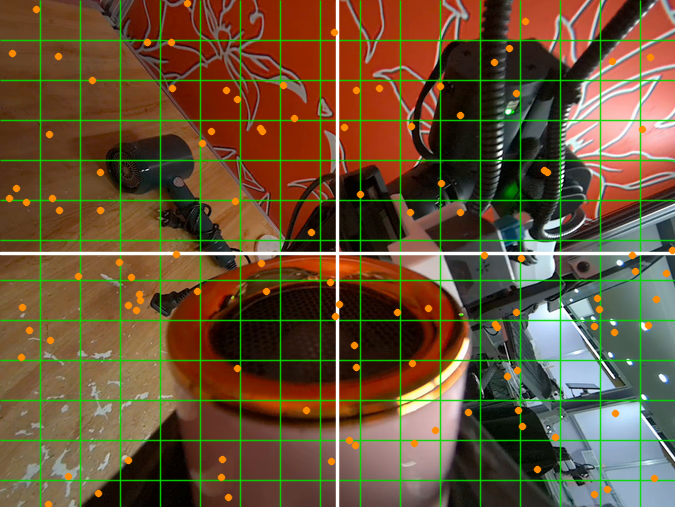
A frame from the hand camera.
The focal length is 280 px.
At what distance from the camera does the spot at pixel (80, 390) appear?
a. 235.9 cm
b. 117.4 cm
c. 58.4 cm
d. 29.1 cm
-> d.
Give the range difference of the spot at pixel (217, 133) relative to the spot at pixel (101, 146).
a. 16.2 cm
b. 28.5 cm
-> b.
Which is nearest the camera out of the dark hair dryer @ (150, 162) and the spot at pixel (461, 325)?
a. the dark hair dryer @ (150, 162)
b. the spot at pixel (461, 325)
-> b.
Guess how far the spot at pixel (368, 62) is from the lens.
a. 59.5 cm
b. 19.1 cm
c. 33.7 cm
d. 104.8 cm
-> a.
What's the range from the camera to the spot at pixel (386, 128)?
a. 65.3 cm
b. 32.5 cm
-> a.
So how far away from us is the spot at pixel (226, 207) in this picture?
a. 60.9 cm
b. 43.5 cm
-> a.
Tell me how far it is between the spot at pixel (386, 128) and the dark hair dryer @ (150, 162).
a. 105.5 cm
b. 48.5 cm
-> b.
